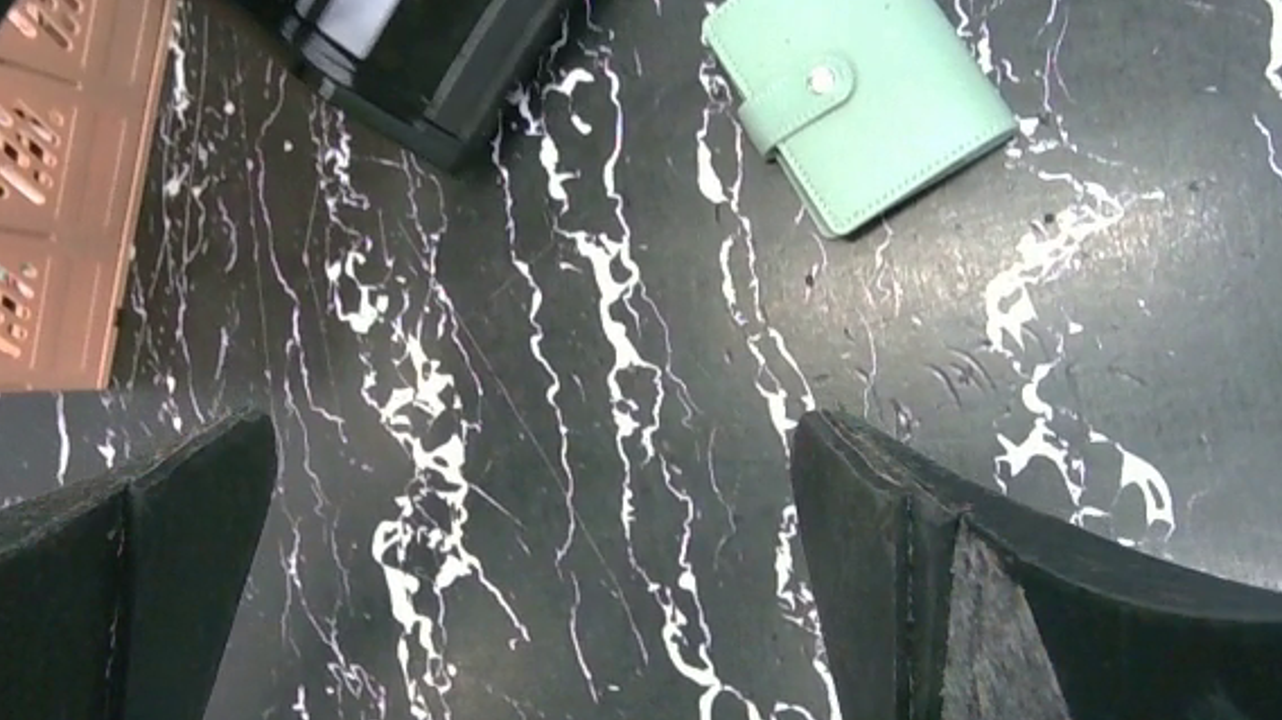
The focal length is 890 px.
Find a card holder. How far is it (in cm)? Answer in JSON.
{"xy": [861, 89], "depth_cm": 32.6}
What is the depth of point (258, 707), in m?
0.449
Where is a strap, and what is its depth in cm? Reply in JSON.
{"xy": [791, 102], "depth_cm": 33.5}
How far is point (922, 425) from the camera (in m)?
0.330
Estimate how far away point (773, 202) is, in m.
0.357
